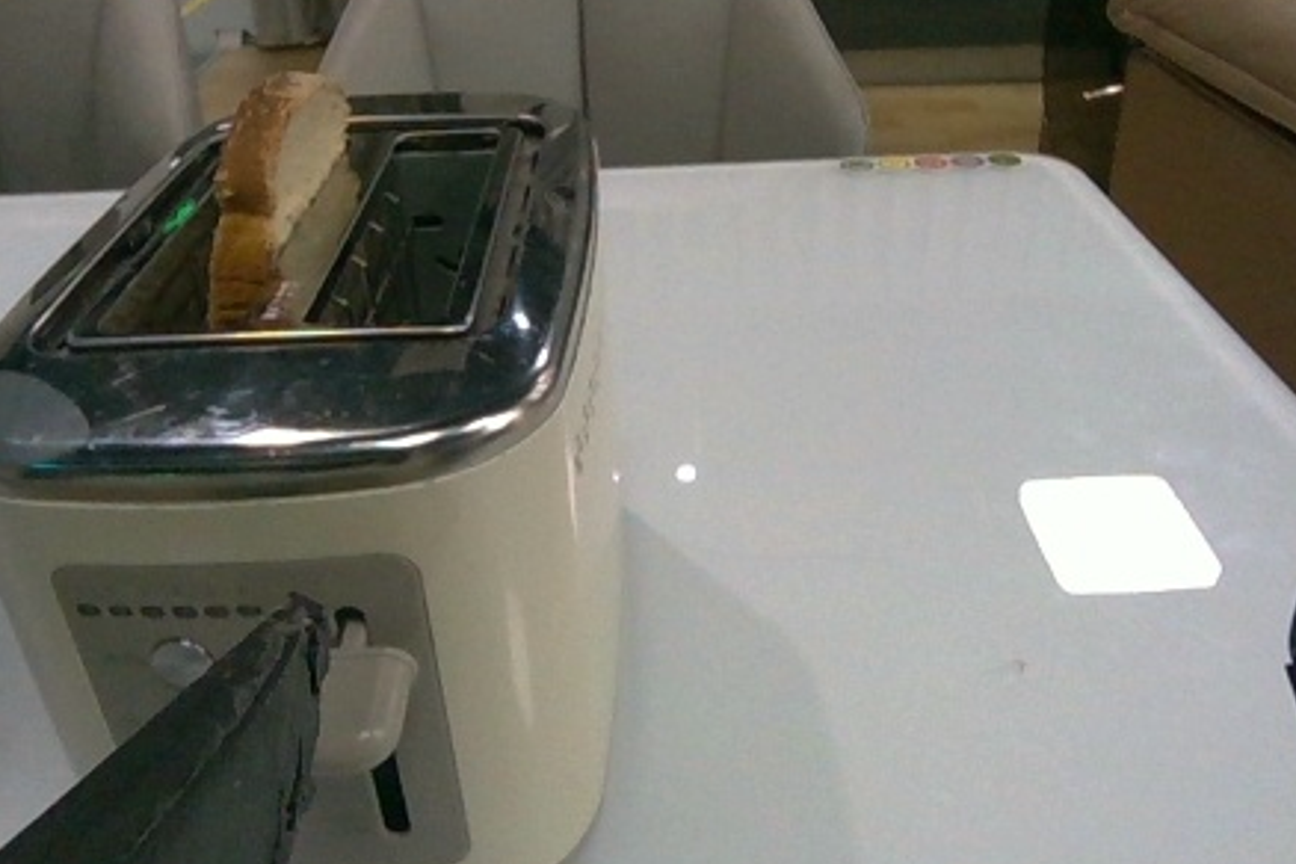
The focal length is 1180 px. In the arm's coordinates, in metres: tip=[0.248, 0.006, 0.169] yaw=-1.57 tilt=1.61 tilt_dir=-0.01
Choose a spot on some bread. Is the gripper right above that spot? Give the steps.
Bread: pixel (279, 170)
Spot straight below the gripper: below the picture
Gap right in the picture ≈ -0.116 m
Gap up in the picture ≈ 0.235 m
Picture right, in the arm's axes = (cos(yaw), sin(yaw)) = (cos(-1.57), sin(-1.57)) = (0.001, -1.000)
Picture up, in the arm's axes = (-sin(yaw), cos(yaw)) = (1.000, 0.001)
Move = gap right · picture right + gap up · picture up = -0.116 · (0.001, -1.000) + 0.235 · (1.000, 0.001) = (0.235, 0.116) m
Goal = tip + move = (0.248, 0.006) + (0.235, 0.116) = (0.483, 0.122) m
Distance to move = √(0.235² + 0.116²) = 0.262 m
Lined up (within 0.02 m)? 0.262 ≥ 0.02, so no
